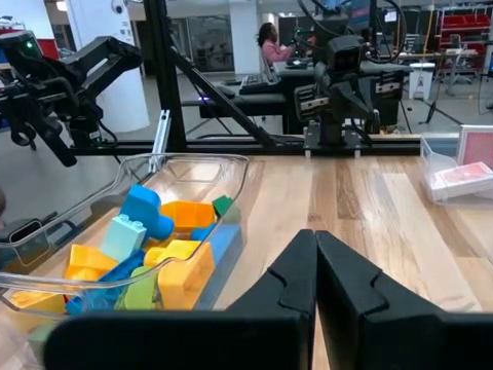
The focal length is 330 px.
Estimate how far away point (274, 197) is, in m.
0.559
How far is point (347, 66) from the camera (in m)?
0.540
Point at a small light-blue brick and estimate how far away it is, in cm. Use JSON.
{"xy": [126, 231], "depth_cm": 32.5}
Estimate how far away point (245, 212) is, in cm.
51.4
